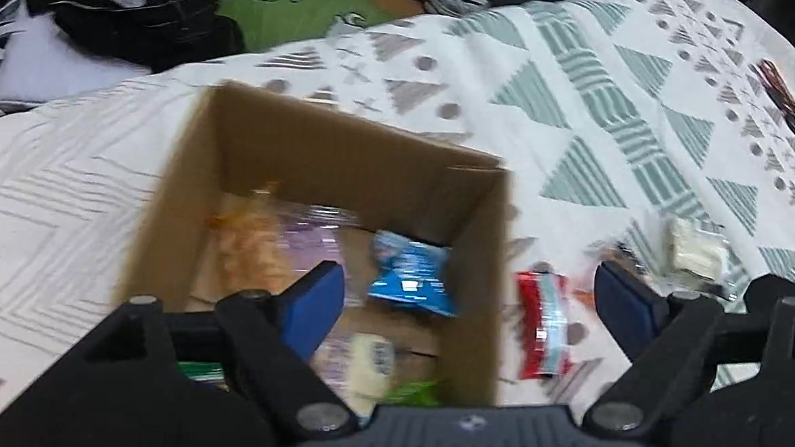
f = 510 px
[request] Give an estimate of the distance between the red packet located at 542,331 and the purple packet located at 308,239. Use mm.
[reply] 143
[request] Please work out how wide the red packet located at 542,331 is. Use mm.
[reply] 29
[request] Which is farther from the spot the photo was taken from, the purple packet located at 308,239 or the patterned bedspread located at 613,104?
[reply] patterned bedspread
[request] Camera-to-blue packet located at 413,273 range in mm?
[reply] 255
